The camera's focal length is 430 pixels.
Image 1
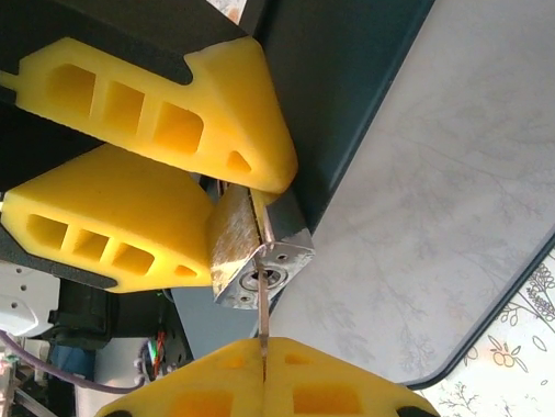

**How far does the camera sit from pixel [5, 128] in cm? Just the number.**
11.6

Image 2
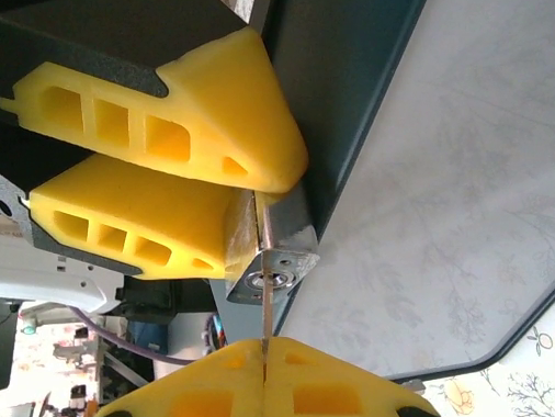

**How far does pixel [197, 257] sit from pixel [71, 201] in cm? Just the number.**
3.7

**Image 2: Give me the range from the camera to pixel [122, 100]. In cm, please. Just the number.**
8.3

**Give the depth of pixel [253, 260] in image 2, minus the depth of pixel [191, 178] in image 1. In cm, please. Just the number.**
-4.1

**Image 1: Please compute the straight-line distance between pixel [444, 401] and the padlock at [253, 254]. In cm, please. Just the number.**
16.1

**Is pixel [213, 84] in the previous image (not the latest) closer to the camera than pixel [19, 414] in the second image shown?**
yep

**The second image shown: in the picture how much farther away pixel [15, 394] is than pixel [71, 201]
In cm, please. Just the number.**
330.9

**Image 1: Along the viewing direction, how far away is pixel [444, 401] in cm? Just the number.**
20.8

